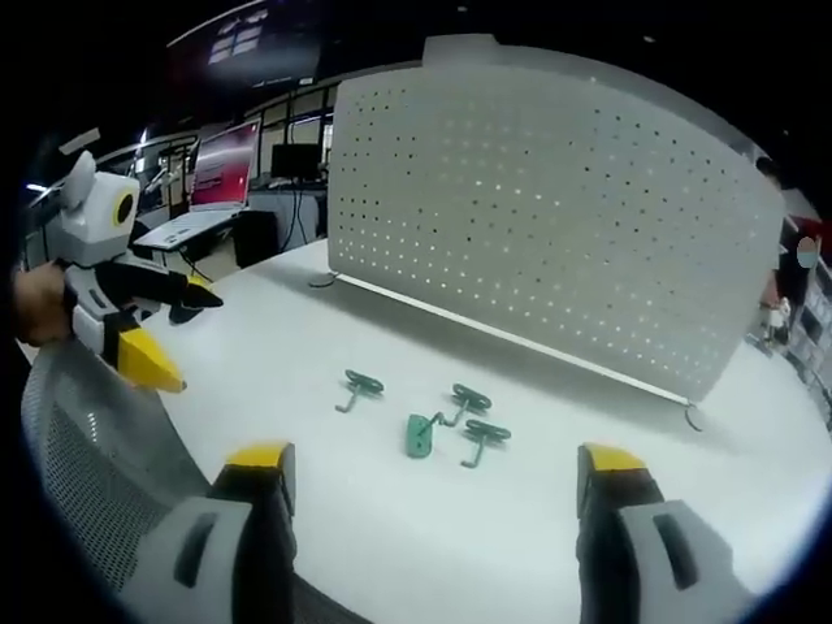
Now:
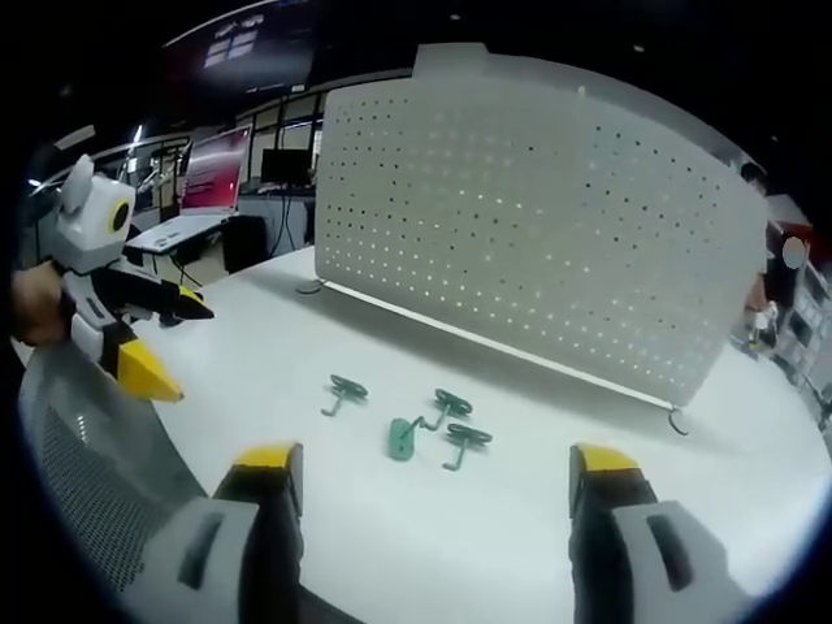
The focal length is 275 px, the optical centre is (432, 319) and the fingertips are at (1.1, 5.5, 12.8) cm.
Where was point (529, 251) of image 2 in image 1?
[548, 243]
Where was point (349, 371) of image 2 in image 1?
[365, 366]
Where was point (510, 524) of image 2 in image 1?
[526, 523]
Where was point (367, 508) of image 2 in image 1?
[383, 508]
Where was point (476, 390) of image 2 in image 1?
[492, 384]
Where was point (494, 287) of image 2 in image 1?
[512, 279]
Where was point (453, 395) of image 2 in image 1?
[471, 390]
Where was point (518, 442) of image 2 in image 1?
[536, 439]
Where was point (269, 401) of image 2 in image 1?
[281, 396]
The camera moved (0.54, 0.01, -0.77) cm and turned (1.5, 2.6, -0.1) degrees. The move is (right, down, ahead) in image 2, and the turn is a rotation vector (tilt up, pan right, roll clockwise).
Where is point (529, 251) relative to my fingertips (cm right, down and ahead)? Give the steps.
Same point in image 1: (548, 243)
Lens distortion: small
With the camera's turn undone = (548, 243) rotated by (-1.5, -2.6, 0.1) degrees = (533, 252)
Shift in x = 533 - 529 = 4 px, too small to triangulate
Estimated depth ≈ 32.5 cm
Right of the camera ≈ 12.3 cm
Down from the camera ≈ -8.5 cm
Offset = (right, down, depth) - fingertips = (12.3, -8.5, 32.5) - (1.1, 5.5, 12.8) = (11.2, -14.0, 19.7) cm
Between the fingers? no
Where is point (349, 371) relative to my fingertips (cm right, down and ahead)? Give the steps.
Same point in image 1: (365, 366)
Lens distortion: small
With the camera's turn undone = (365, 366) rotated by (-1.5, -2.6, 0.1) degrees = (351, 374)
Shift in y = 374 - 371 = 3 px, too small to triangulate
Estimated depth ≈ 31.5 cm
Right of the camera ≈ -9.9 cm
Down from the camera ≈ 6.3 cm
Offset = (right, down, depth) - fingertips = (-9.9, 6.3, 31.5) - (1.1, 5.5, 12.8) = (-11.0, 0.8, 18.7) cm
Between the fingers? no
